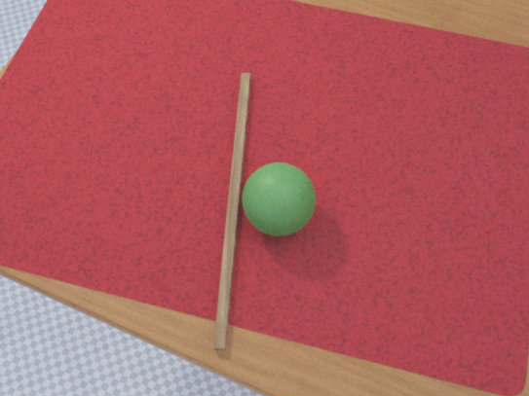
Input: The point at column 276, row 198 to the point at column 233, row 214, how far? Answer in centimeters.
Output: 7.1
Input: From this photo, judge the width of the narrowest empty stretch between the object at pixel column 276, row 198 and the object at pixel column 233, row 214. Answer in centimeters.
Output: 1.5
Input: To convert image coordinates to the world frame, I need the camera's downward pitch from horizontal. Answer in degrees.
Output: 62
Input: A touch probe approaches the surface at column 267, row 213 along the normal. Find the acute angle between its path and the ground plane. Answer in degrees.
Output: 38
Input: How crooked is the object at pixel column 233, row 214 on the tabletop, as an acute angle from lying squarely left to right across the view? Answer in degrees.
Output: 86
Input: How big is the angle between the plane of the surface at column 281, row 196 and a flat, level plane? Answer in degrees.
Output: 23
